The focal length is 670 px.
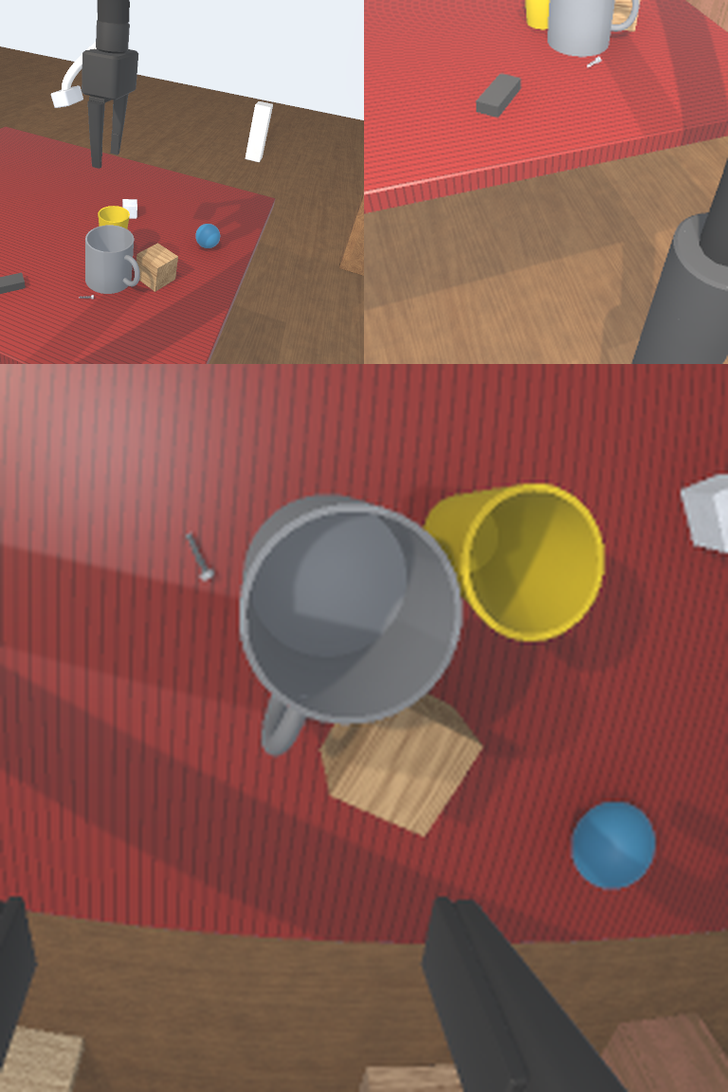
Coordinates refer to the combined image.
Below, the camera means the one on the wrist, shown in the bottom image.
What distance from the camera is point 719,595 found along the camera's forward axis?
1.309ft

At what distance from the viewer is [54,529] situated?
323 millimetres

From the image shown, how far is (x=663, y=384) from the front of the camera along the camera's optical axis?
0.343 meters

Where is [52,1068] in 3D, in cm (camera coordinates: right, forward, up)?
(-70.7, 134.8, -83.7)

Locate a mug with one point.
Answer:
(344, 614)

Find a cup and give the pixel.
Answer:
(522,557)

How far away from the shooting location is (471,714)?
1.316 feet

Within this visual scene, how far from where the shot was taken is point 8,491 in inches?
12.21

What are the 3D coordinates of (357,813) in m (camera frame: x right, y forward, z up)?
(-0.003, 0.415, -0.052)

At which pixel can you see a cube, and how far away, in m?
[402,762], 0.340 m

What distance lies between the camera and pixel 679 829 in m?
0.463

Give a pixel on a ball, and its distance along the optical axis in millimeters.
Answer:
(612,844), 395 millimeters

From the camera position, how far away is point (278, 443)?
0.327 m

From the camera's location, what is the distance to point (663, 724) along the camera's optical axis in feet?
1.400
